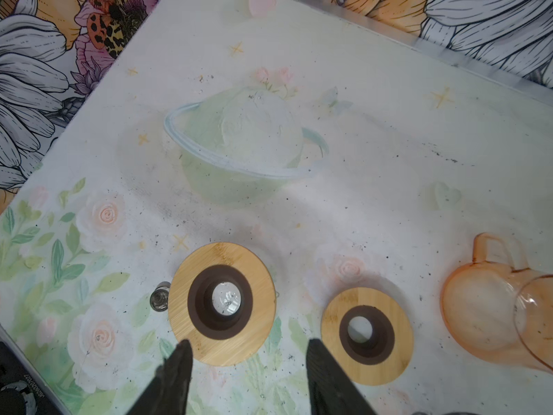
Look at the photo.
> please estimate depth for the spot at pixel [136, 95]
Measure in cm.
40.3
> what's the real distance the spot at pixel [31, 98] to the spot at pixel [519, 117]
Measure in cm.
76.8
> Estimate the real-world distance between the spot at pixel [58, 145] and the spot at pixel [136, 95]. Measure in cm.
16.8
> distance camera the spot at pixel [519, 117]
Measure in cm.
36.1
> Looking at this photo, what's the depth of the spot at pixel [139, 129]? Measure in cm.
38.6
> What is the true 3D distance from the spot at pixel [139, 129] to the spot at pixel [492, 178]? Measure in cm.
52.9
